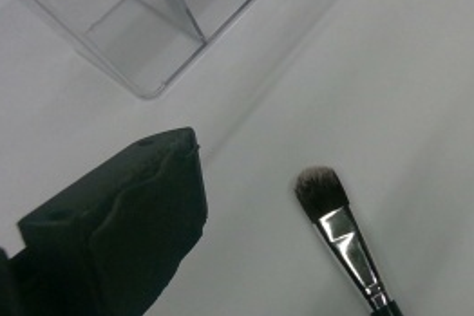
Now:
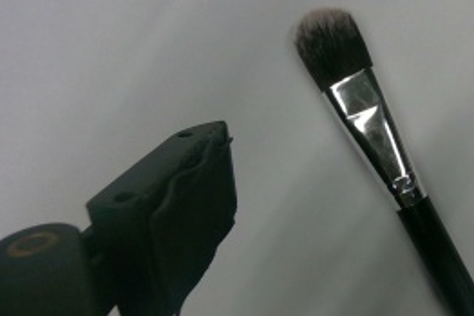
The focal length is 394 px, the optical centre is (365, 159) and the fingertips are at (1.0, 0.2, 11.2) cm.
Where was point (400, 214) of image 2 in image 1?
out of view
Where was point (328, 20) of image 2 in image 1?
[318, 174]
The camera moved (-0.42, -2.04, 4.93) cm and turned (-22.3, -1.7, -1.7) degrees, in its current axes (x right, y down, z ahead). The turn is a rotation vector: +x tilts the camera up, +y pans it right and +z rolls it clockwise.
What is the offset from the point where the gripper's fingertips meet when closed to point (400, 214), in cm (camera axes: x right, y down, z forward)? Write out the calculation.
Match in image 1: out of view, so can't triangulate
Depth by eye ≈ 13.7 cm
Right of the camera = (x - centre x) × depth / focal length = (400 - 365) × 13.7 / 394 = 1.2 cm
Down from the camera = (y - centre y) × depth / focal length = (214 - 159) × 13.7 / 394 = 1.9 cm
Offset = (right, down, depth) - fingertips = (1.2, 1.9, 13.7) - (1.0, 0.2, 11.2) = (0.2, 1.7, 2.5) cm
Would closing now pinch that exact spot? no
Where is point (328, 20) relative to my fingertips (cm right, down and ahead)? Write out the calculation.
Match in image 1: (318, 174)
Lens distortion: small
Corrected for the turn = (318, 174) rotated by (22.3, 1.7, 1.7) degrees = (329, 14)
Parallax in y = 14 - 20 = -6 px, too small to triangulate
Depth by eye ≈ 13.2 cm
Right of the camera = (x - centre x) × depth / focal length = (328 - 365) × 13.2 / 394 = -1.2 cm
Down from the camera = (y - centre y) × depth / focal length = (20 - 159) × 13.2 / 394 = -4.7 cm
Offset = (right, down, depth) - fingertips = (-1.2, -4.7, 13.2) - (1.0, 0.2, 11.2) = (-2.2, -4.9, 2.0) cm
Would closing now pinch that exact spot? no
